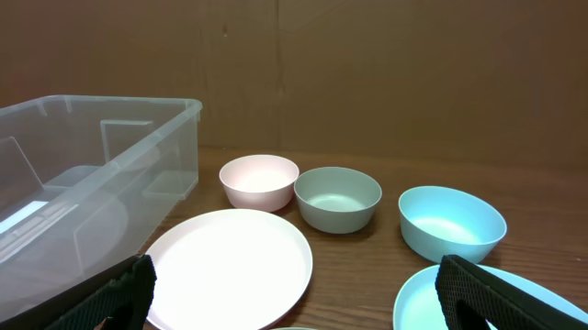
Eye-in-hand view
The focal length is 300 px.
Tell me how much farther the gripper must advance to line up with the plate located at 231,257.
The forward distance from the fingertips along the approach axis to the plate located at 231,257 is 20.4 centimeters.

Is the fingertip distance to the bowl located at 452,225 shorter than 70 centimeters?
yes

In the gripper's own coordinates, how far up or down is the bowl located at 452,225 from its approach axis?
In the gripper frame, the vertical correction needed to align with the bowl located at 452,225 is 17.0 centimeters down.

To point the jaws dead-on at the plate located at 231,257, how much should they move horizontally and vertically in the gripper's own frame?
The sideways and vertical offset from the gripper's axis to the plate located at 231,257 is 7.2 centimeters to the left and 17.7 centimeters down.

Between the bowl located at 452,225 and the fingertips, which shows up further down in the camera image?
The fingertips are further down in the camera image.

